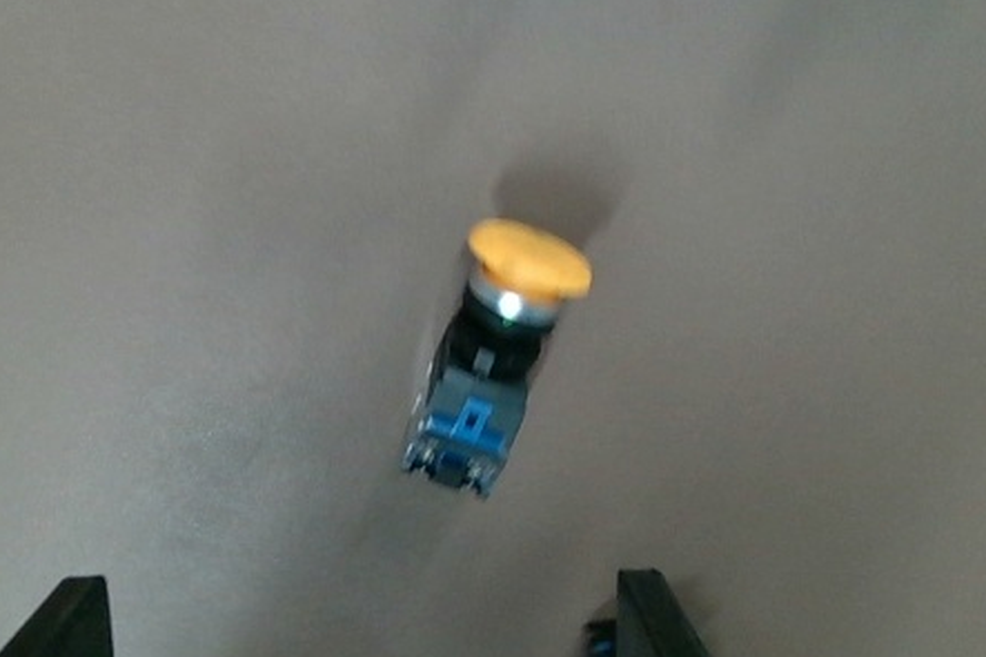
How do I reposition the tool tip sideways and up or down so it's aimed at the yellow button @ (495, 361)? Answer in inches.
=> right: 1.3; up: 0.9
Tell me how much farther the gripper must advance to line up with the yellow button @ (495, 361). Answer in inches.
=> 3.8
